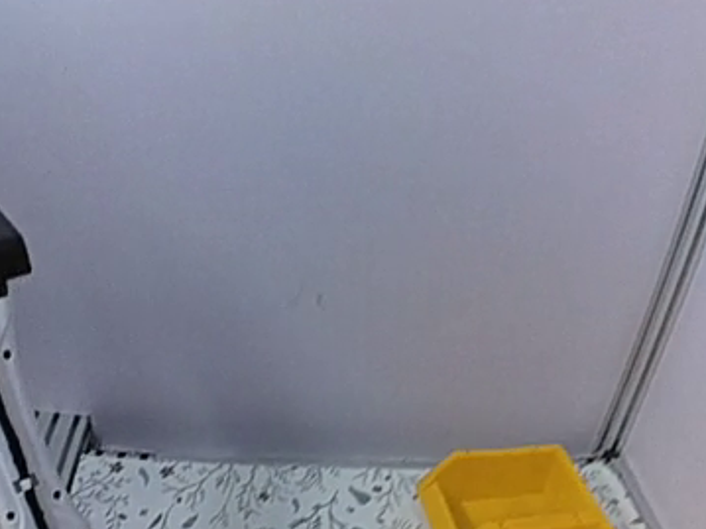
Question: Is the spot at (616,20) at a shallower depth than the spot at (500,276)? Return a boolean.
Answer: True

Question: Is the gap between the camera and the spot at (461,524) smaller than 40 cm? Return a boolean.
Answer: False

Question: the depth at the spot at (95,415)? Answer in a sentence.
Answer: Measured from the camera, the spot at (95,415) is 83.6 cm away.

